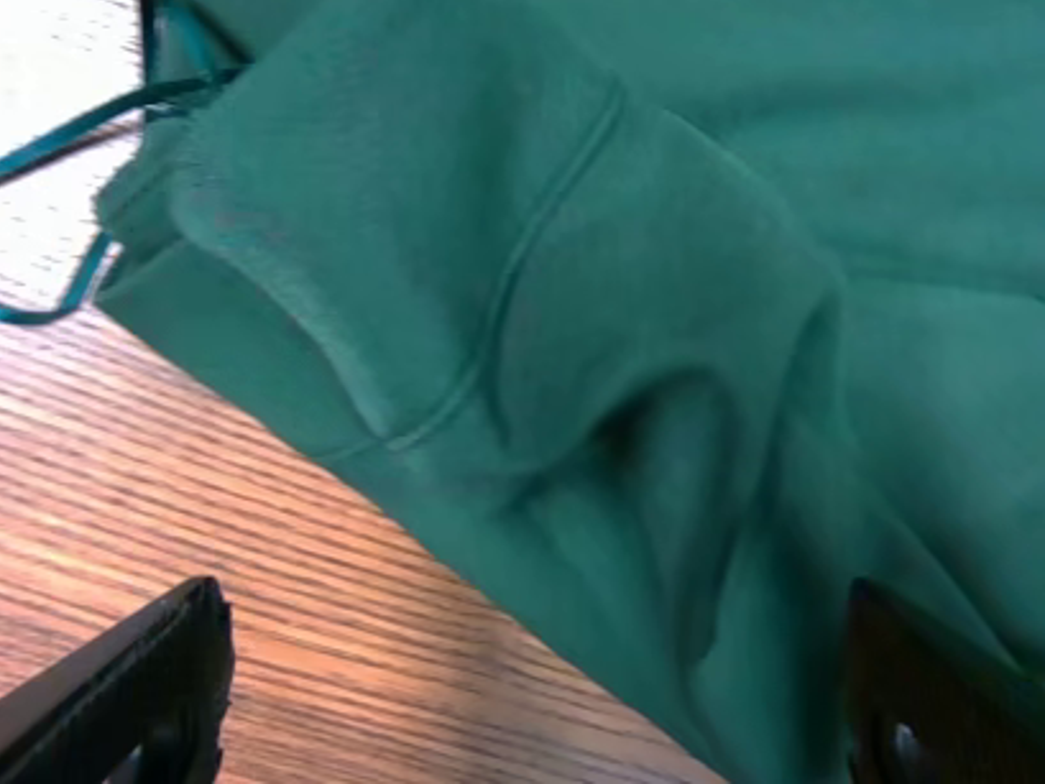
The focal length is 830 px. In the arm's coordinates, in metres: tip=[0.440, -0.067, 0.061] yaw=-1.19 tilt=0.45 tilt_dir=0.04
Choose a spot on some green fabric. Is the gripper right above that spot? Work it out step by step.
Green fabric: pixel (749, 218)
Spot straight below the gripper: (490, 507)
Offset right in the image ≈ 0.049 m
Offset up in the image ≈ 0.053 m
Image right, in the arm's axes = (cos(yaw), sin(yaw)) = (cos(-1.19), sin(-1.19)) = (0.372, -0.928)
Image up, in the arm's axes = (-sin(yaw), cos(yaw)) = (0.928, 0.372)
Move = offset right × image right + offset up × image up = 0.049 × (0.372, -0.928) + 0.053 × (0.928, 0.372) = (0.067, -0.026) m
Target = tip + move = (0.440, -0.067) + (0.067, -0.026) = (0.507, -0.093) m
Length of the move = √(0.067² + (-0.026)²) = 0.072 m
Lined up (within 0.02 m)? 0.072 ≥ 0.02, so no
